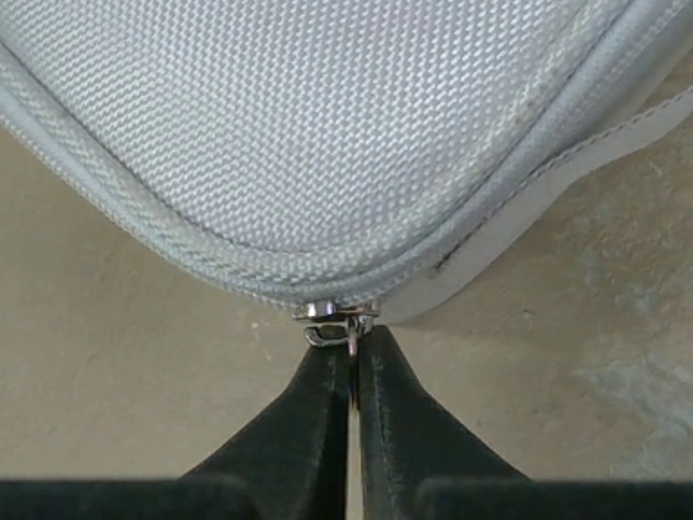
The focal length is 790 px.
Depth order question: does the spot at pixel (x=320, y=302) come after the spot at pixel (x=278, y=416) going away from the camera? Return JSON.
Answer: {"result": true}
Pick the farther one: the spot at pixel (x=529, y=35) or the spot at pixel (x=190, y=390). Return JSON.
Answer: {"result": "spot at pixel (x=190, y=390)"}
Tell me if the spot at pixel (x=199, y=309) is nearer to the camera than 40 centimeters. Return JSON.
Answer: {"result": true}
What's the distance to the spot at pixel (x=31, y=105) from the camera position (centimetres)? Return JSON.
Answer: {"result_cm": 13.4}
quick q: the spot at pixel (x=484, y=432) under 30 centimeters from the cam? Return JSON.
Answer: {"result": true}
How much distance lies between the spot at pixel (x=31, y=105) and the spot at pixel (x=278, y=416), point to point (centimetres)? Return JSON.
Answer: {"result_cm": 7.3}
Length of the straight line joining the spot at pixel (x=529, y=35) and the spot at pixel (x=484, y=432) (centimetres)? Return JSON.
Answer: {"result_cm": 11.7}
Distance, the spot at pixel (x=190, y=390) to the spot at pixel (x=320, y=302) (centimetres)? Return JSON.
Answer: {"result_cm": 11.1}
